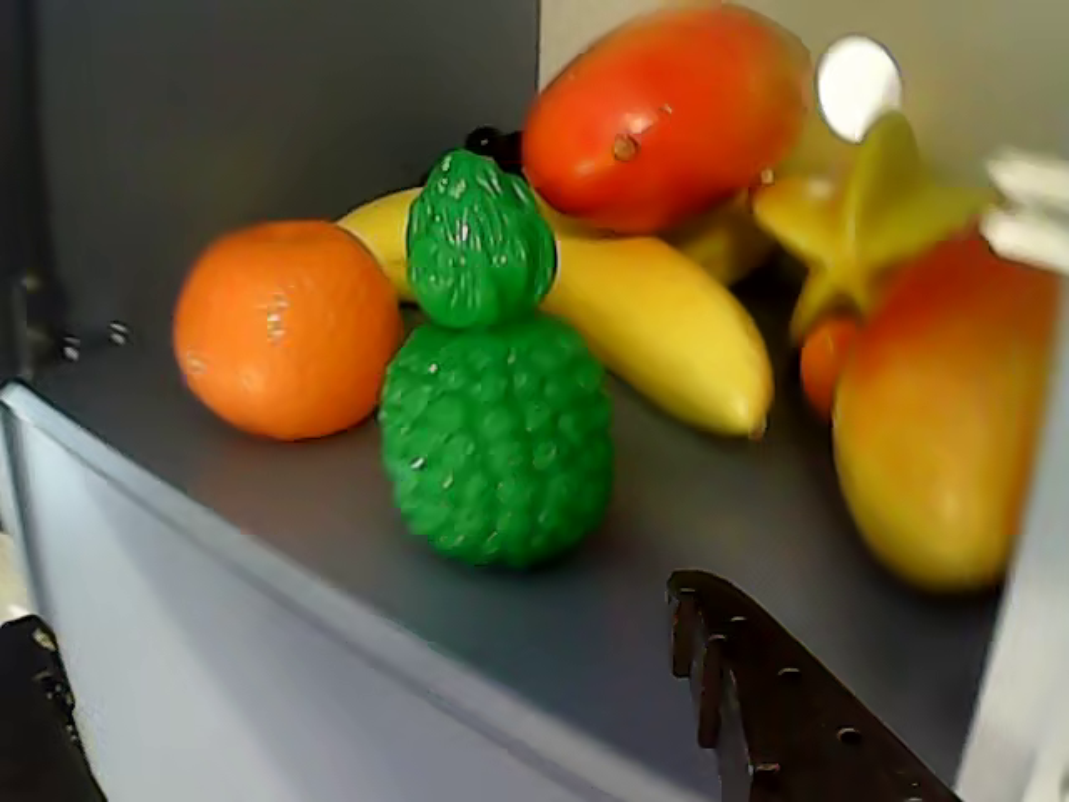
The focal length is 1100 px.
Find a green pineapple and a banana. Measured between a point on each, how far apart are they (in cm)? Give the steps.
Green pineapple: at (493, 403), depth ~ 18.7 cm
Banana: at (652, 335), depth ~ 27.0 cm
Gap in the image plane ~ 3.7 cm
Depth gap = 27.0 - 18.7 = 8.3 cm
Straight-line distance = sqrt(gap in the image plane**2 + depth gap**2) = sqrt(3.7**2 + 8.3**2) = 9.1 cm
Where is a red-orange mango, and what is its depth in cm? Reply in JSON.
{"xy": [668, 111], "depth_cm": 27.4}
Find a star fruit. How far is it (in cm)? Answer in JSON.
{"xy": [861, 209], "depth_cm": 26.6}
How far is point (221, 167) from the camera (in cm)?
32.9
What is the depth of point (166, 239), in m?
0.32
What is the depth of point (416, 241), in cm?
18.7
